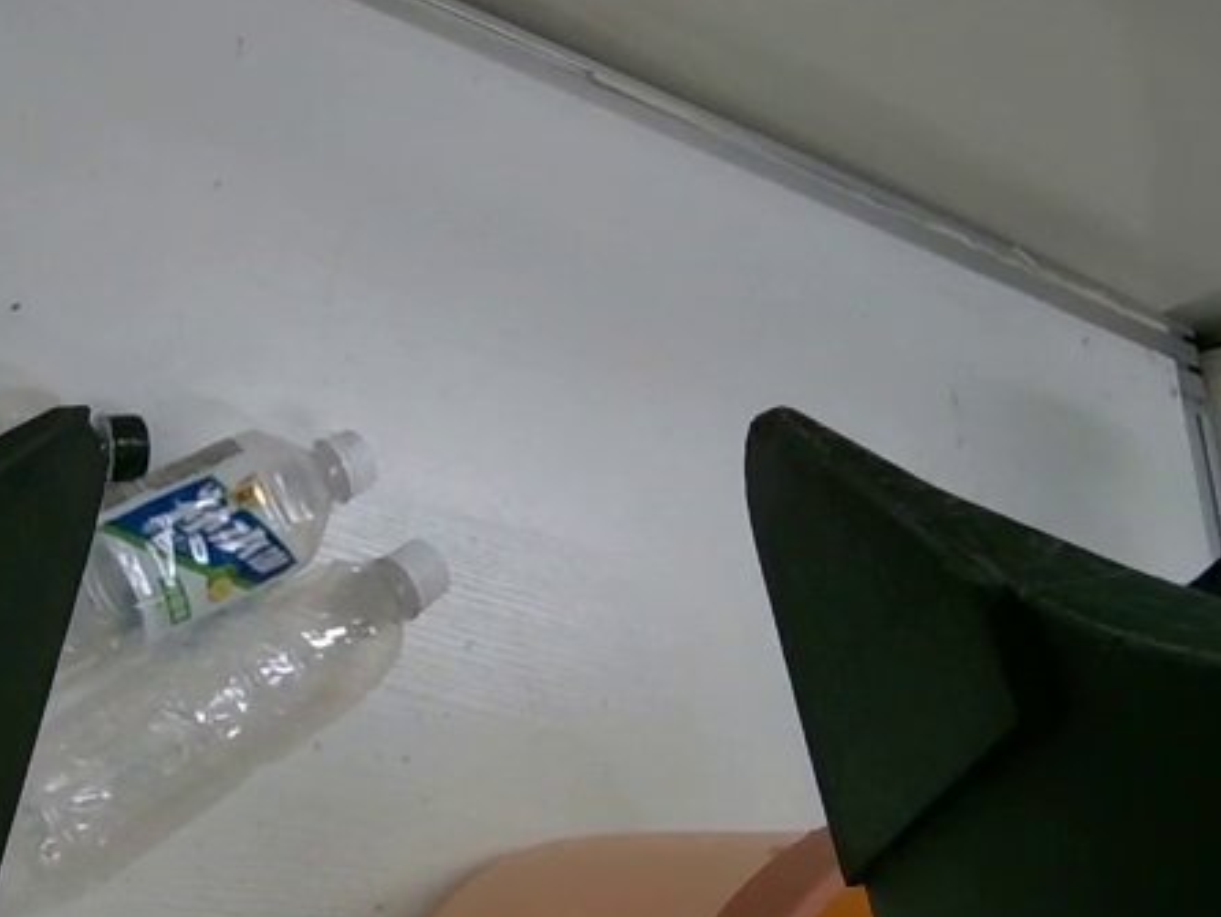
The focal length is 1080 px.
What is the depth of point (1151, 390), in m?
0.864
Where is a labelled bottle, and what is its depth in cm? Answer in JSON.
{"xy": [225, 521], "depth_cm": 43.8}
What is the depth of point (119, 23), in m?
0.578
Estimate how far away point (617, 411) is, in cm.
62.5
